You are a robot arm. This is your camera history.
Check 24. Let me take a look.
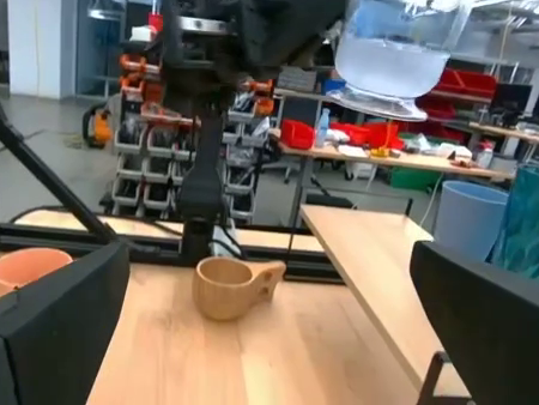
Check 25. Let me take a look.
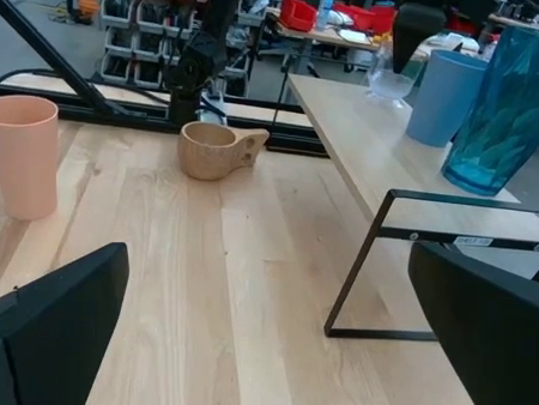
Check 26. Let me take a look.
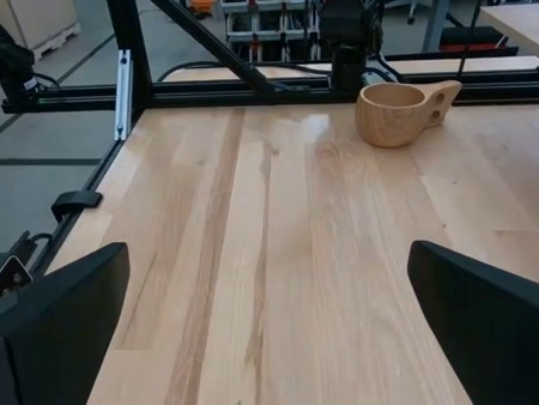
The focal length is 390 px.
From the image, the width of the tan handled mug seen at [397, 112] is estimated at 0.08 meters.
